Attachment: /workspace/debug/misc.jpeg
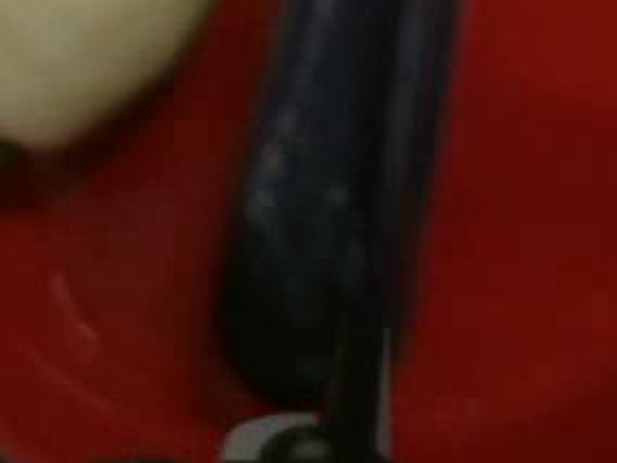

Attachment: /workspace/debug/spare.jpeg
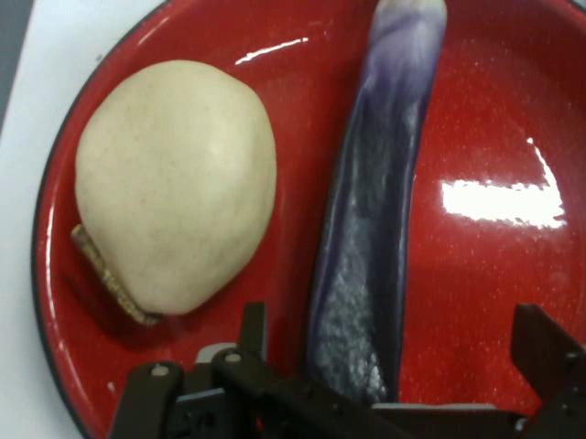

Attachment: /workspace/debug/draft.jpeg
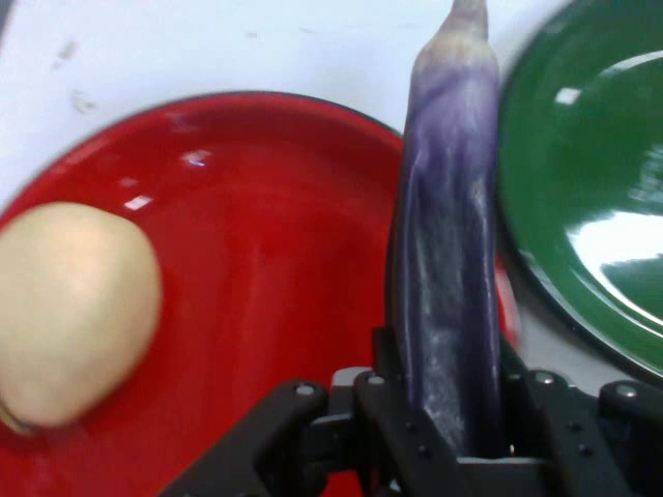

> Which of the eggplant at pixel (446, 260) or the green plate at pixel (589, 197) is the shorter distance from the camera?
the eggplant
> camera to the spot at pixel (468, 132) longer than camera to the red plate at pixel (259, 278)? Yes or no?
no
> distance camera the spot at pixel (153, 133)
30.4 centimeters
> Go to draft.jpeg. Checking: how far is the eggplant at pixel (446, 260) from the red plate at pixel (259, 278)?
15.3 centimeters
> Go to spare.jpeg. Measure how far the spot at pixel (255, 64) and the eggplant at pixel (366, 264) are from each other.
11.5 centimeters
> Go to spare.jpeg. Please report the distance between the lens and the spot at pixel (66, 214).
21.4 centimeters
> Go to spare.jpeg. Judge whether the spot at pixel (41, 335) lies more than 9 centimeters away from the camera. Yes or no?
yes
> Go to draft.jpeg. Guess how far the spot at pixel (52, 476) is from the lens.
27.9 centimeters
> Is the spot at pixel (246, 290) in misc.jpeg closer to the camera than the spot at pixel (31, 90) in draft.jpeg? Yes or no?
yes
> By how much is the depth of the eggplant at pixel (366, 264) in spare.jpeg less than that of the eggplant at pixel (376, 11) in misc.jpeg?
7.2 centimeters
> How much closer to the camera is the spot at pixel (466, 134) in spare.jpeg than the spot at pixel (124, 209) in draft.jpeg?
7.0 centimeters
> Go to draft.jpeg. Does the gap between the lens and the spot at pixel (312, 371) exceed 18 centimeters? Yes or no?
yes
